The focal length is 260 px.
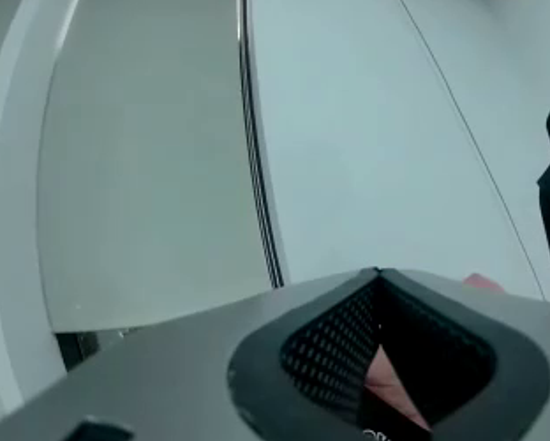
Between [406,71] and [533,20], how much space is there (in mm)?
1108

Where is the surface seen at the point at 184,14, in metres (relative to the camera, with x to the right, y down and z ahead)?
(-0.432, -0.770, 0.906)

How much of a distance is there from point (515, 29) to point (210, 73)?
69.85 inches

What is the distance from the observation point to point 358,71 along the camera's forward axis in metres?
0.781

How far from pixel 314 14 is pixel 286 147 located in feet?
1.796

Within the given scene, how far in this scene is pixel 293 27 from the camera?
767mm

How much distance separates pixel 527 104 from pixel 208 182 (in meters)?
1.595

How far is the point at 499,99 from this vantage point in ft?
2.828

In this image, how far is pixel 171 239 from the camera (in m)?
0.860

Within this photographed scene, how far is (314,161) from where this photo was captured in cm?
73.8

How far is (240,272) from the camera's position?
868 millimetres

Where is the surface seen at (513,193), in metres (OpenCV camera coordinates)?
(0.961, -0.047, 0.814)

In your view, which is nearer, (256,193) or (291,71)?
(291,71)

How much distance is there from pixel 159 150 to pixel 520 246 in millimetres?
1372

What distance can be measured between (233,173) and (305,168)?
0.874 ft

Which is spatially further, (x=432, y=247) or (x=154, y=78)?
(x=154, y=78)

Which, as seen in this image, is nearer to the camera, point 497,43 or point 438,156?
point 438,156

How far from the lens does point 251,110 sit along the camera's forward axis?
897 mm

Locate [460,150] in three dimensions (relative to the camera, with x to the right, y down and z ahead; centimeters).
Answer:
(67.8, -22.9, 80.0)

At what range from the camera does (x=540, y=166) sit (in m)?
0.852

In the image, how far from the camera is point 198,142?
0.883m
